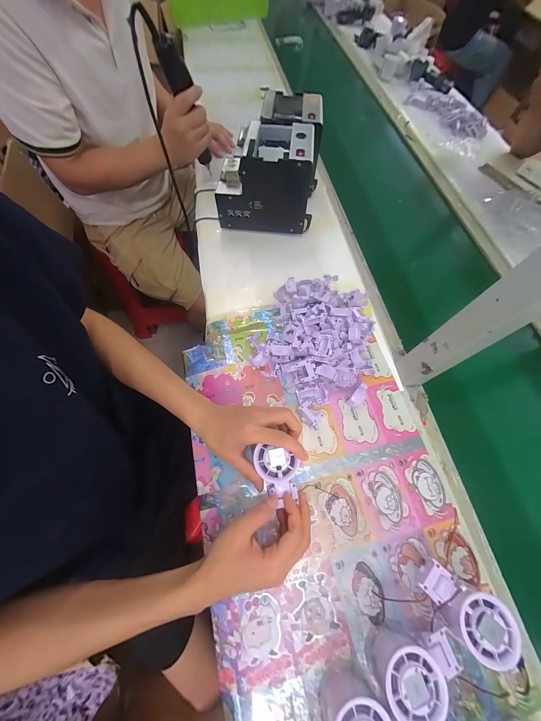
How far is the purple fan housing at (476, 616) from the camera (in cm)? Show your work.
Endpoints: (429, 560), (518, 665)
Actual span: about 15.6 cm
Apparent span = sqrt((518 - 429)^2 + (665 - 560)^2) = 138 px
Focal length: about 250 px
Distance from the camera = focal length * actual span / apparent span = 250 * 15.6 / 138 = 28.3 cm
